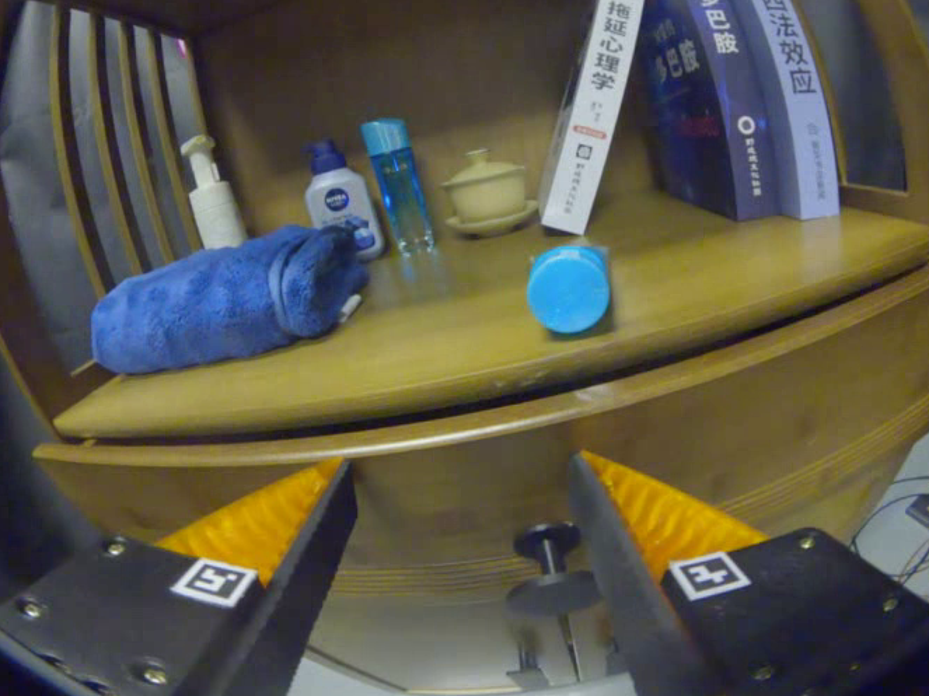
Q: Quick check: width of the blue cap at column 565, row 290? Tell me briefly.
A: 1.2 inches, roughly.
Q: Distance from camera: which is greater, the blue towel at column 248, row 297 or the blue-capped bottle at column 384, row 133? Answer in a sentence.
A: The blue-capped bottle is farther.
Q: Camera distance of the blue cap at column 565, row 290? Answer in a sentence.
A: It's roughly 6.6 inches from the lens.
